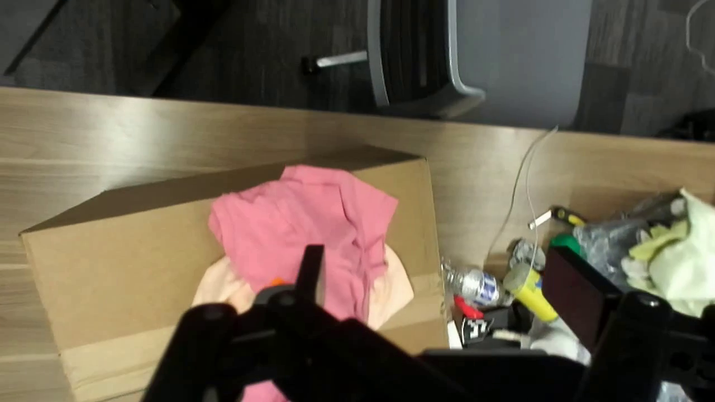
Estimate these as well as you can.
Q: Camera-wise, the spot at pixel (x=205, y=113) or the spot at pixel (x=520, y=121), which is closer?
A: spot at pixel (x=205, y=113)
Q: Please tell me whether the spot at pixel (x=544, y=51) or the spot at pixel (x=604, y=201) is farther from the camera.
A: spot at pixel (x=544, y=51)
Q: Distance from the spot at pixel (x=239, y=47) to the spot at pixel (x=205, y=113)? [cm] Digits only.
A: 77.3
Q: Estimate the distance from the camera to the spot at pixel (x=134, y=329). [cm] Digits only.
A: 47.0
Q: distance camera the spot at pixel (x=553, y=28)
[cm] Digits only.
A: 114.5
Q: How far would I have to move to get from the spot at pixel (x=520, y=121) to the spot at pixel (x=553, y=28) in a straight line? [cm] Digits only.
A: 26.7
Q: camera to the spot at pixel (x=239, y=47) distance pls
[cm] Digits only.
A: 136.4
